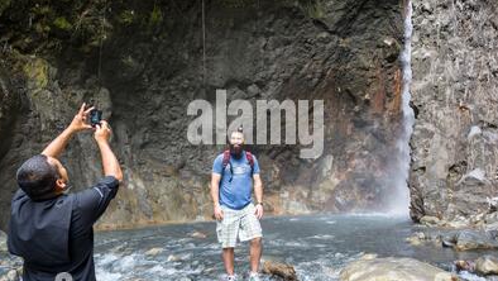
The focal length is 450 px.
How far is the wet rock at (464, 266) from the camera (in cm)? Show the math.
Opposite edges: (454, 264), (473, 266)
Real size ≈ 25.7 cm
Size in pixels = sqrt((473 - 454)^2 + (266 - 264)^2) = 19 px
Depth = focal length * real size / size in pixels = 450 * 25.7 / 19 = 608.7 cm
